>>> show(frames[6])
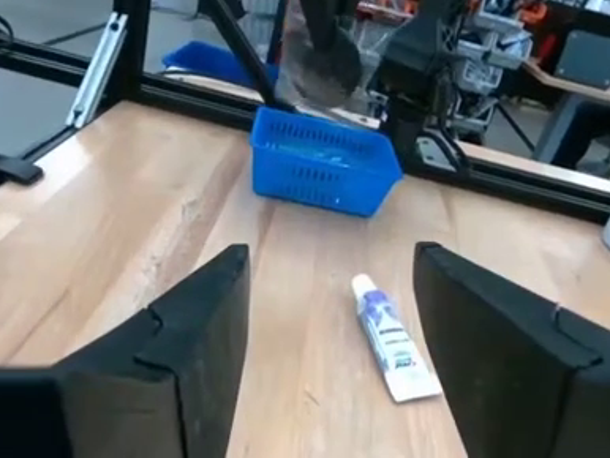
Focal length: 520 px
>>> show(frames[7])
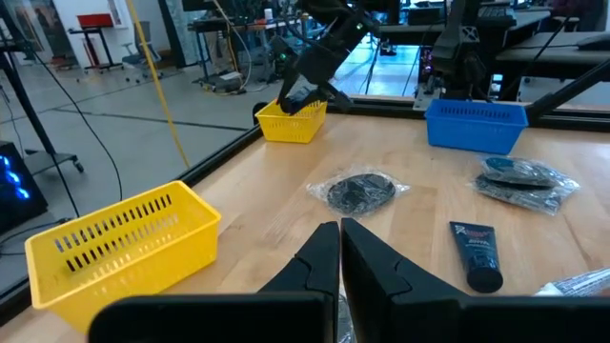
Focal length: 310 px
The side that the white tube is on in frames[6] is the right.
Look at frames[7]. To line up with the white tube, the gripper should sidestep right.
